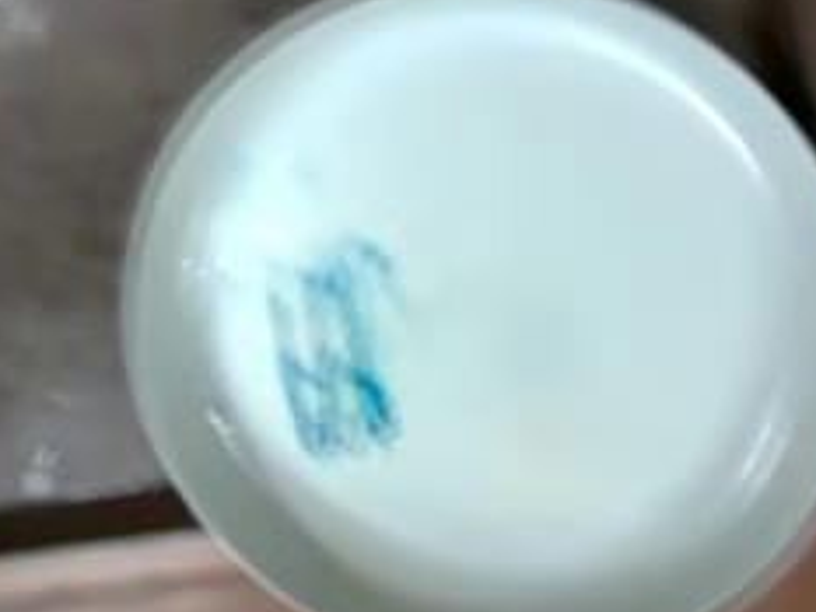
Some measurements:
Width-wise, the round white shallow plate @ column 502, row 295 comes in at 7.7 inches.
